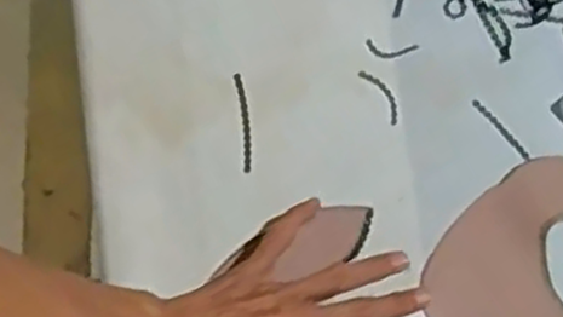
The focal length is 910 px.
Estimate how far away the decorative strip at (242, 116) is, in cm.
64.1
